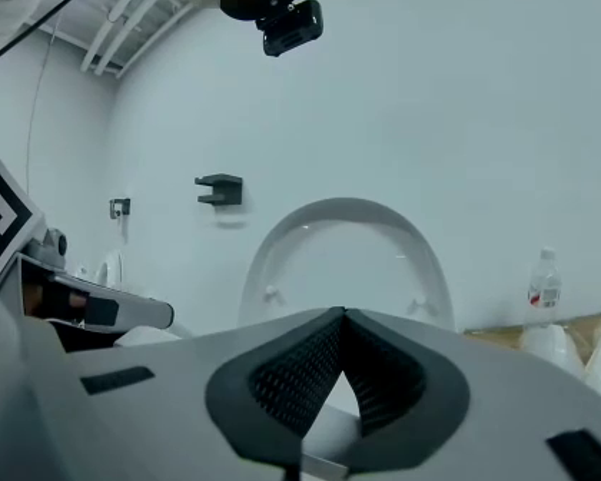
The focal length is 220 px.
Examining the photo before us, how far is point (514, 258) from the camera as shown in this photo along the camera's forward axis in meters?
0.37

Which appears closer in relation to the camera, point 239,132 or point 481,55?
point 481,55

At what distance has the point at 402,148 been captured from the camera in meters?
0.49

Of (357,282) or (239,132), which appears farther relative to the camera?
(239,132)

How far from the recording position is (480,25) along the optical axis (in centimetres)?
31.4

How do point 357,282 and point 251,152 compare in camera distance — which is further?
point 251,152

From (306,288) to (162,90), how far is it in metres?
1.61

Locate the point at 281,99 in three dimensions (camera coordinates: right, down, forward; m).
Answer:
(-0.087, -0.496, 0.683)

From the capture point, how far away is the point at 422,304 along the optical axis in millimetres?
294

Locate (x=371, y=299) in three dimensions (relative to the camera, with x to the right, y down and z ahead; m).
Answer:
(0.110, 0.098, 0.333)

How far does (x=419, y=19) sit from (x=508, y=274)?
83.0 centimetres

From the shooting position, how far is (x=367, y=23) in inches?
19.70

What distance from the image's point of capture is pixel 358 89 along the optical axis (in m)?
0.54

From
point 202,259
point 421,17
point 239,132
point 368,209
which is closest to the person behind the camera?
point 368,209

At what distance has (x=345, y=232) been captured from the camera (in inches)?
14.32

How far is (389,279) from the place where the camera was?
1.060 ft

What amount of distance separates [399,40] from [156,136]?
1.37 metres

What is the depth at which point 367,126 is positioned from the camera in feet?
1.76

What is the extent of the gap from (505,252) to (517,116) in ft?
1.20

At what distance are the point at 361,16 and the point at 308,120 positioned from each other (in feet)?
1.51

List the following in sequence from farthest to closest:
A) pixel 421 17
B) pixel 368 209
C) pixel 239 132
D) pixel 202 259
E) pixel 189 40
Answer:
pixel 189 40, pixel 202 259, pixel 239 132, pixel 421 17, pixel 368 209

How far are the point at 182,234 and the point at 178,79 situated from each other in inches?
37.26

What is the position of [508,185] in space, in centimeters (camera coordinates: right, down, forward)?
(49.9, -12.0, 36.2)
